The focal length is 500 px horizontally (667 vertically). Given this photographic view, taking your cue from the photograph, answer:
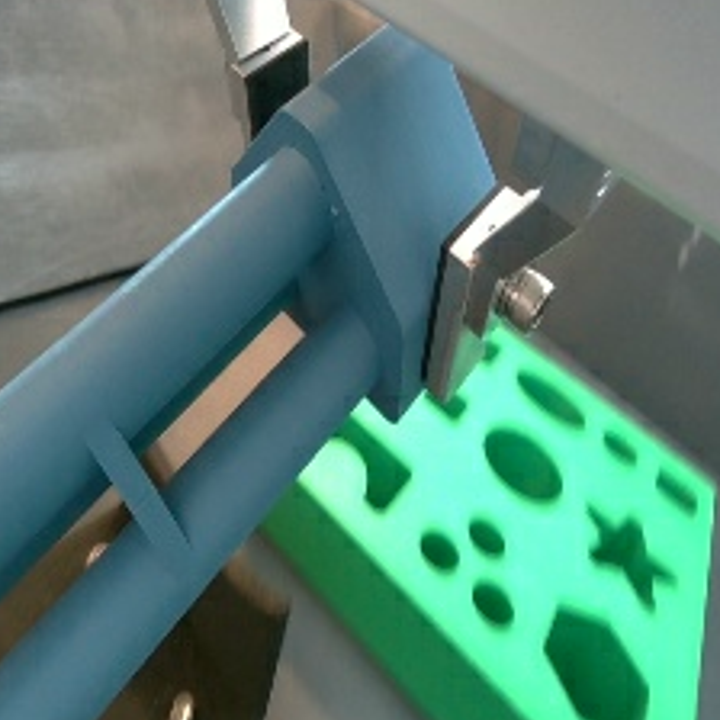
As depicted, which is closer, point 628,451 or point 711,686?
point 711,686

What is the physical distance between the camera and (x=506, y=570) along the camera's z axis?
26.3 cm

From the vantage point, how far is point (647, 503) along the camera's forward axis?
0.33 m

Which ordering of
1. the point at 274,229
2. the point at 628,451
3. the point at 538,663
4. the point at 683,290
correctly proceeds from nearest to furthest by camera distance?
1. the point at 274,229
2. the point at 538,663
3. the point at 628,451
4. the point at 683,290

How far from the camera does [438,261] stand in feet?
0.42

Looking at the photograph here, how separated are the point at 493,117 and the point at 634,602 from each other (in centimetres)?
40.2

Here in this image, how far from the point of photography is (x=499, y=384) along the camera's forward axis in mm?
370

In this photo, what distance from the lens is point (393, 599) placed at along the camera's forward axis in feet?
0.80

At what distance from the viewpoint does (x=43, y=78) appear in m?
0.38

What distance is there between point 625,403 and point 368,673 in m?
0.36

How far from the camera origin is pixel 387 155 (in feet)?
0.40

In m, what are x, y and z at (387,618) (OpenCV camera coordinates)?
(0.014, 0.098, 0.252)

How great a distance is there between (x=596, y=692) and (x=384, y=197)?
250 millimetres

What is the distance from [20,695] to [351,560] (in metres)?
0.18

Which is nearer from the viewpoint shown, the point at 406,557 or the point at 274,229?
the point at 274,229

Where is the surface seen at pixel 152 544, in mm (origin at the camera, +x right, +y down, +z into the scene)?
(-43, 29, 101)

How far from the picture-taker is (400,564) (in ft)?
0.81

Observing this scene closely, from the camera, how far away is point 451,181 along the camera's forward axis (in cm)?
13.2

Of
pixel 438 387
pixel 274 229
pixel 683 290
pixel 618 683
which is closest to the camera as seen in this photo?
pixel 274 229

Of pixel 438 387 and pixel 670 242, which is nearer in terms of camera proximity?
pixel 438 387

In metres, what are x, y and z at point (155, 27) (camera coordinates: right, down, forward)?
(-0.191, -0.233, 0.459)

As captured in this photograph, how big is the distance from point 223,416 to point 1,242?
18.8 centimetres

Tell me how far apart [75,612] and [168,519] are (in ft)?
0.08
